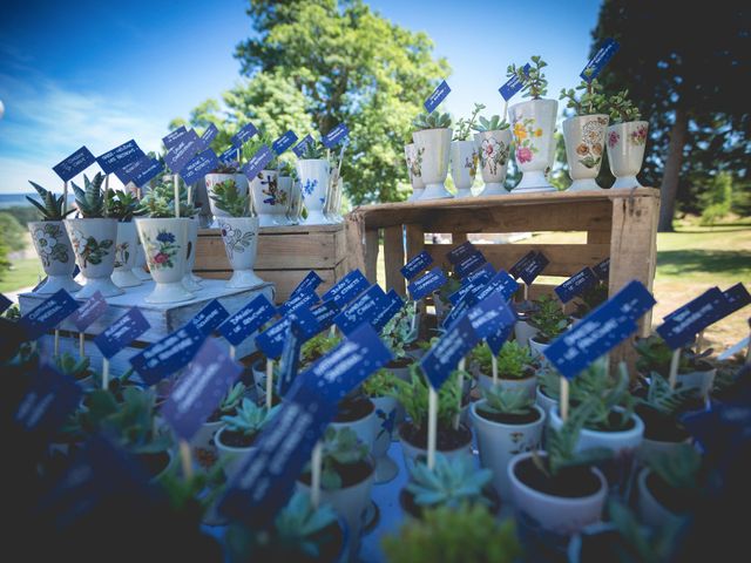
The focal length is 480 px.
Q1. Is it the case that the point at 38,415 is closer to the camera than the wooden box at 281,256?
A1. Yes

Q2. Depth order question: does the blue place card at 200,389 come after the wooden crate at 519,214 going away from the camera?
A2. No

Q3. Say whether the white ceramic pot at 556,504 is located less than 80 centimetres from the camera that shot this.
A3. Yes

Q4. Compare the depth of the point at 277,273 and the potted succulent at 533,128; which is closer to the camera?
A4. potted succulent at 533,128

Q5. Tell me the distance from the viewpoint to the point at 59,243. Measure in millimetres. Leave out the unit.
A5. 707

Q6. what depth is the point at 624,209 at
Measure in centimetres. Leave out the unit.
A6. 51.6

